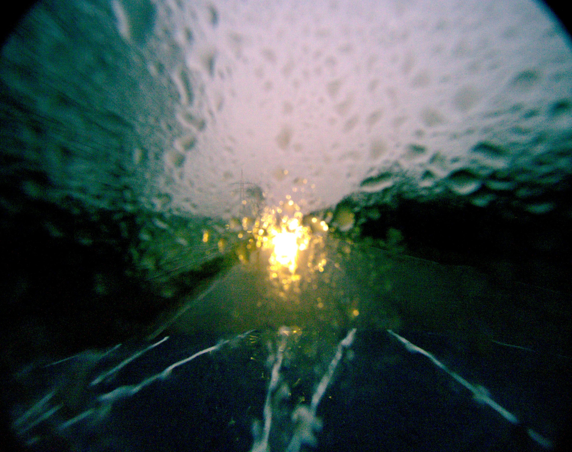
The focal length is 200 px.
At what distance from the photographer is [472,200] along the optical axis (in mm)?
10251

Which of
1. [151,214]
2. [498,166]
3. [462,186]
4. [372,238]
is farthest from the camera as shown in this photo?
[372,238]

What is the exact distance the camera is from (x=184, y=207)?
35.2 ft

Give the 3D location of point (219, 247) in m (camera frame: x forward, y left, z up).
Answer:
(31.90, 10.75, -3.03)

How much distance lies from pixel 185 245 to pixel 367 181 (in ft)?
115

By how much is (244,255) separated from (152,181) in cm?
655

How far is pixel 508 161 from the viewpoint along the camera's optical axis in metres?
9.66

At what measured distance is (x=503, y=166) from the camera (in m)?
9.49

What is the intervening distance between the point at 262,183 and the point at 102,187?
96.0 feet

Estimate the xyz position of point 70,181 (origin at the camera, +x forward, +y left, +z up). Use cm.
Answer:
(459, 494, 106)

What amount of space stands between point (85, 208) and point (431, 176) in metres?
19.4

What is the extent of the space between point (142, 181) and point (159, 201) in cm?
184

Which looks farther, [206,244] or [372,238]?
[206,244]

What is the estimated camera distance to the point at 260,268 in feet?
27.0

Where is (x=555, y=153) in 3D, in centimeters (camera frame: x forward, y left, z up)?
(781, -1045, 290)

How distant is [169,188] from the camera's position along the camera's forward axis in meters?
8.12

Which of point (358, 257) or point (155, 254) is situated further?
point (155, 254)

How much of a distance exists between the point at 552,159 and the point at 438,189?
564cm

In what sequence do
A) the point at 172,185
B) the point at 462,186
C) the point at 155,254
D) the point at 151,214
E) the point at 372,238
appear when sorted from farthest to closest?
1. the point at 155,254
2. the point at 372,238
3. the point at 462,186
4. the point at 172,185
5. the point at 151,214

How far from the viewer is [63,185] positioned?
14.8 feet

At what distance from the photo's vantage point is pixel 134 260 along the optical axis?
241 inches

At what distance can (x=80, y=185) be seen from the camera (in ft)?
15.8

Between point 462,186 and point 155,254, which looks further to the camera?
point 155,254
